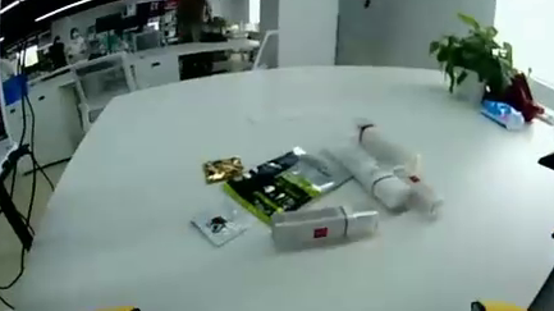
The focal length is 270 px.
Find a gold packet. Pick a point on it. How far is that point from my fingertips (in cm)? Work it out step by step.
Where the fingertips would meet: at (301, 287), depth ≈ 12.4 cm
Gold packet: at (219, 170), depth ≈ 41.4 cm
Forward = object depth - fingertip depth = 41.4 - 12.4 = 29.0 cm
Right of the fingertips ≈ -13.5 cm
Down from the fingertips ≈ -7.0 cm
Straight-line distance = sqrt(forward^2 + right^2 + down^2) = sqrt(29.0^2 + (-13.5)^2 + (-7.0)^2) = 32.7 cm
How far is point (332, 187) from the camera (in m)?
0.39
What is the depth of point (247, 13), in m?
4.19
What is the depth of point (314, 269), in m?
0.27
